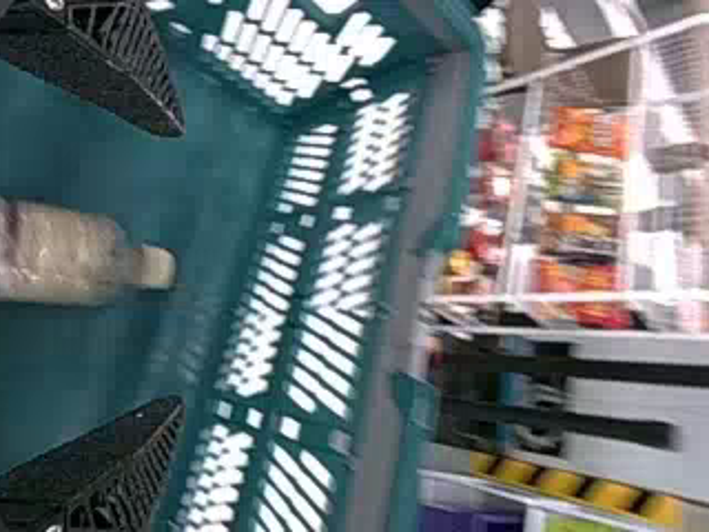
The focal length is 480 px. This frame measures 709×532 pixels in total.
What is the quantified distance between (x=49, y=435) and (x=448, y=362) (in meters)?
1.153

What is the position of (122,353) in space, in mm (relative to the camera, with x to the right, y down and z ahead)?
(-188, 71, 400)

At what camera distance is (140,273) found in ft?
1.254

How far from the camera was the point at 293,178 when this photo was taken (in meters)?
0.473

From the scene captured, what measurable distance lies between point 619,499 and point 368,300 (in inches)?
70.91

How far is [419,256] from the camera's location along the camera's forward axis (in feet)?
1.027

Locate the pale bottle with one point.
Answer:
[56,253]

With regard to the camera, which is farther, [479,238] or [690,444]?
[690,444]

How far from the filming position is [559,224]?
1.287 meters

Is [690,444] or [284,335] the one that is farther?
[690,444]

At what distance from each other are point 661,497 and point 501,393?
0.685m

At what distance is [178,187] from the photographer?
44.1 cm

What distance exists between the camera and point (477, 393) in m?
2.094

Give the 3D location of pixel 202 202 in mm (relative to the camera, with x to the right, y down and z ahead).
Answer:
(-141, -59, 456)

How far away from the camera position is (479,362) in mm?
1340

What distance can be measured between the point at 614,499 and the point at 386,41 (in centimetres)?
186.8

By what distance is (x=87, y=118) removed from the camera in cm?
39.5

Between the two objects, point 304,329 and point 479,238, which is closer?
point 304,329
